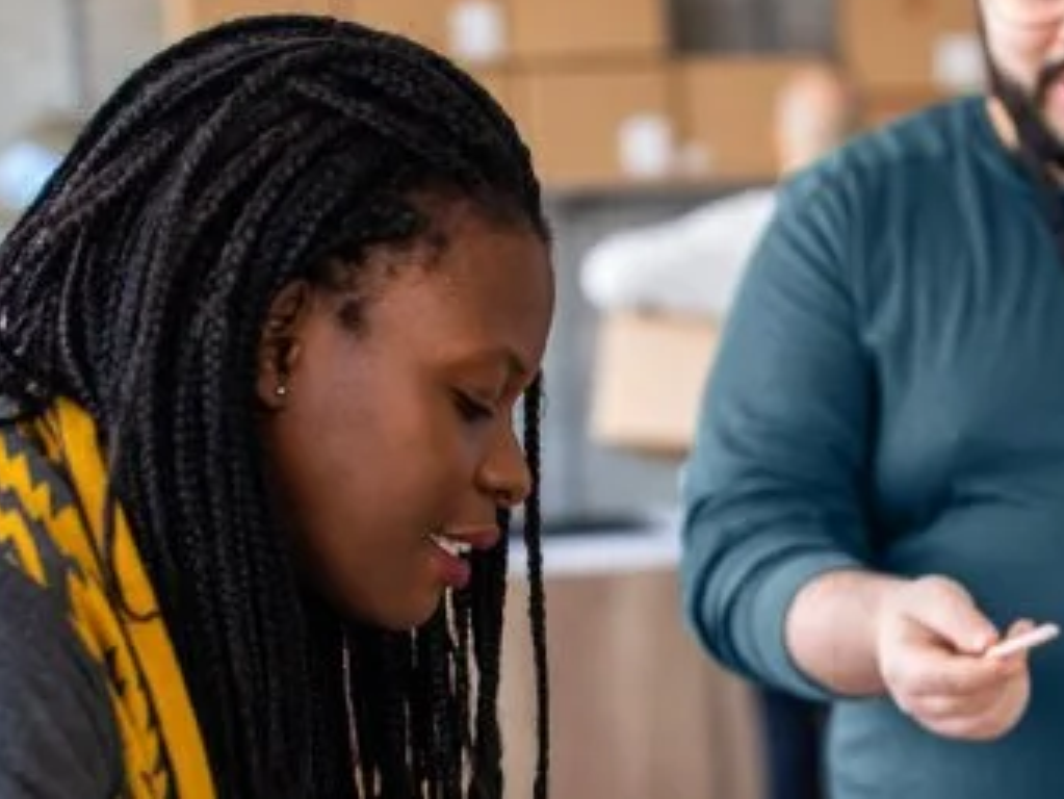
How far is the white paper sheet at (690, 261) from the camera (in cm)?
383.8
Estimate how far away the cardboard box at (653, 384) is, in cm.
400.4
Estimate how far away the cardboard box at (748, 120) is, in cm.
448.4
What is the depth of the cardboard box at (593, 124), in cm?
441.4
